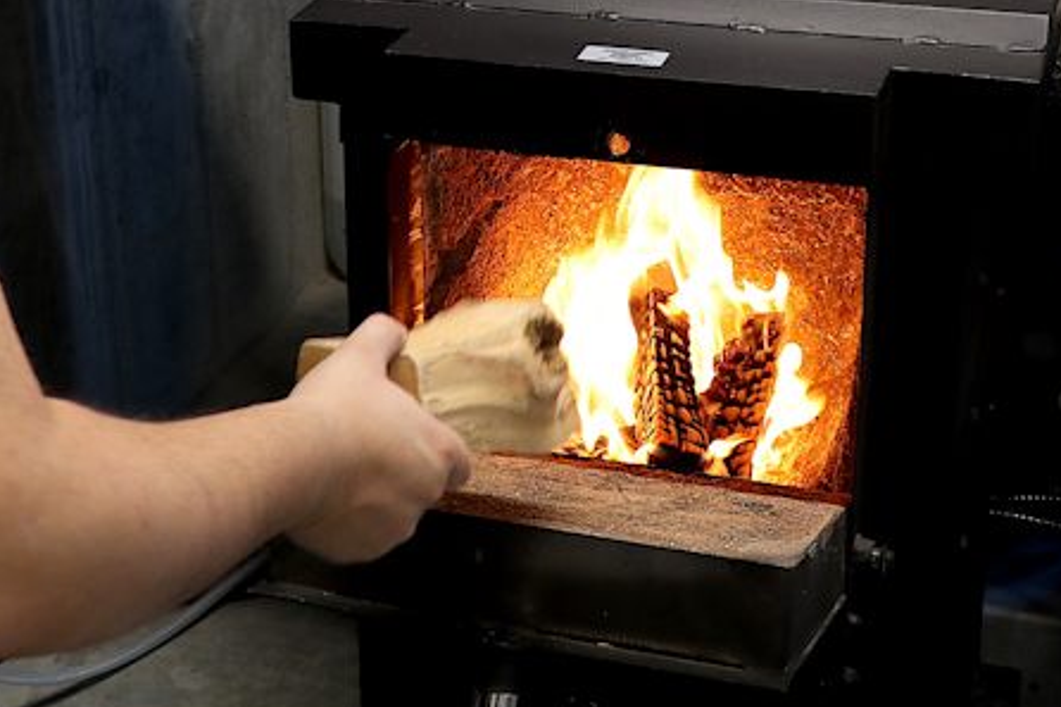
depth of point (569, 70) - 6.4 feet
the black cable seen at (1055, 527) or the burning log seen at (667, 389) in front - the burning log
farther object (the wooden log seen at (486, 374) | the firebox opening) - the firebox opening
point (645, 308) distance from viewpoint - 7.1 feet
